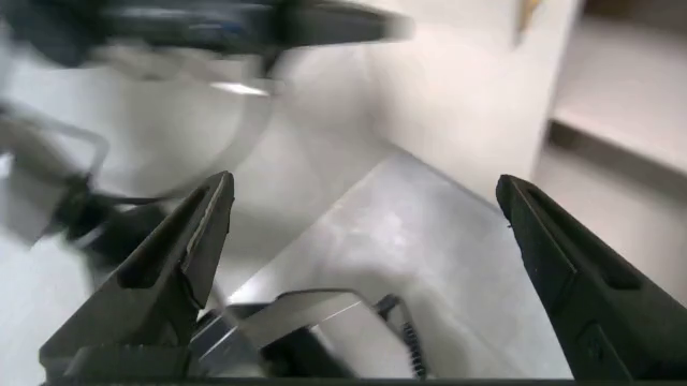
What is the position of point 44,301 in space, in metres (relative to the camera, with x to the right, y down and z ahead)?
(-0.556, 0.207, 0.656)

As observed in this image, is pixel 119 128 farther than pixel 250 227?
No

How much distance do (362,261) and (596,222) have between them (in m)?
0.519

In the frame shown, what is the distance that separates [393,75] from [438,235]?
0.433m

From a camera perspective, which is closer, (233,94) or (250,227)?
(233,94)

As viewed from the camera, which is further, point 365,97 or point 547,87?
point 365,97

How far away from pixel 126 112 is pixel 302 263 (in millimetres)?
573

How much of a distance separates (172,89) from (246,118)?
0.151m

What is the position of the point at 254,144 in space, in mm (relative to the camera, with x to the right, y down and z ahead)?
(-188, -101, 761)

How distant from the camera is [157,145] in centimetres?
63.5

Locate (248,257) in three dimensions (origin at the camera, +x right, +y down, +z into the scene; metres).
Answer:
(-0.251, 0.178, 0.944)

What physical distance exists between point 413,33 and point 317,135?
1.213ft

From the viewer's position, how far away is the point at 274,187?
863 millimetres

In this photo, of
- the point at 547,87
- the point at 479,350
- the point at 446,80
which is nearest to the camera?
the point at 547,87

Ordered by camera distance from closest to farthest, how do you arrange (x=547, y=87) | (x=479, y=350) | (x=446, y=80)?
(x=547, y=87), (x=446, y=80), (x=479, y=350)

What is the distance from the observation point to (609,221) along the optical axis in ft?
2.185

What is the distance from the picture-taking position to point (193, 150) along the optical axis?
683mm

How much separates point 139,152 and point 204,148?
0.376 ft

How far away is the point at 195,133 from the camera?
667 mm

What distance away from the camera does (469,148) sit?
2.141 ft

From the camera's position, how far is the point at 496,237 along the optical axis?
0.869 meters

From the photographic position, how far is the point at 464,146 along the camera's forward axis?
0.660m

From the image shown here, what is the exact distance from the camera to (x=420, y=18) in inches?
20.41
